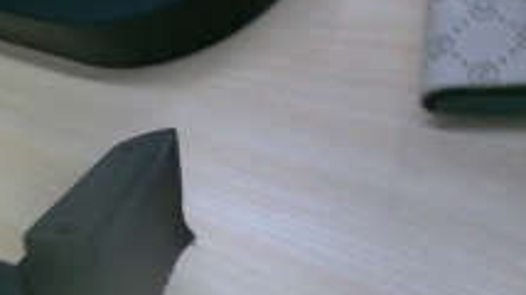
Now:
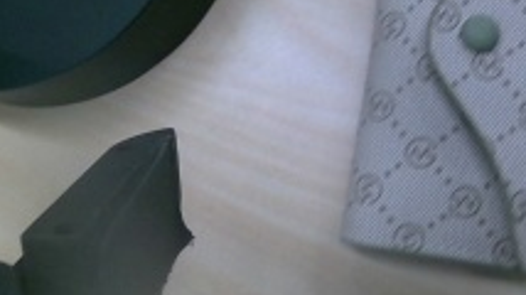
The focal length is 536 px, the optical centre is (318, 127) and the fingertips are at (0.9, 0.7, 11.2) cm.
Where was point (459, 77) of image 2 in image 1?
out of view
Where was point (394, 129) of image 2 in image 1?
out of view
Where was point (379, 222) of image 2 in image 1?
[455, 66]
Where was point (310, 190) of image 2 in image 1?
[389, 87]
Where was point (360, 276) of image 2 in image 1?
[441, 149]
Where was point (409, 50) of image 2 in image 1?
out of view
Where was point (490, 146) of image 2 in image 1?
out of view
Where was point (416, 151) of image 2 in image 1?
[479, 8]
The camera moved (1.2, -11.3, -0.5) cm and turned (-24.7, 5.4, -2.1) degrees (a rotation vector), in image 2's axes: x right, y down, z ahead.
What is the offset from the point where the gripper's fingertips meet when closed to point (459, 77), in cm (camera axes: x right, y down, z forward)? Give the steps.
Match in image 1: out of view, so can't triangulate
Depth ≈ 14.5 cm
Right of the camera = (x - centre x) × depth / focal length = (459 - 318) × 14.5 / 536 = 3.8 cm
Down from the camera = (y - centre y) × depth / focal length = (77 - 127) × 14.5 / 536 = -1.4 cm
Offset = (right, down, depth) - fingertips = (3.8, -1.4, 14.5) - (0.9, 0.7, 11.2) = (2.9, -2.1, 3.3) cm
Between the fingers? no
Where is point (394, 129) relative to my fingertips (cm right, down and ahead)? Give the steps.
Match in image 1: out of view, so can't triangulate
Depth ≈ 15.3 cm
Right of the camera = (x - centre x) × depth / focal length = (394 - 318) × 15.3 / 536 = 2.2 cm
Down from the camera = (y - centre y) × depth / focal length = (129 - 127) × 15.3 / 536 = 0.1 cm
Offset = (right, down, depth) - fingertips = (2.2, 0.1, 15.3) - (0.9, 0.7, 11.2) = (1.3, -0.6, 4.1) cm
Between the fingers? no
